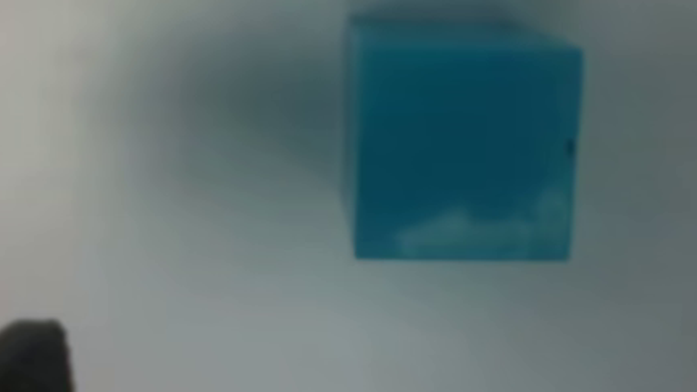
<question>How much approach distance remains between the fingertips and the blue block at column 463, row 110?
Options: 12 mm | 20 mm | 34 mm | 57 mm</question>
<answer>57 mm</answer>
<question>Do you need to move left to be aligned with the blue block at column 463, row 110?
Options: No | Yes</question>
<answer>No</answer>
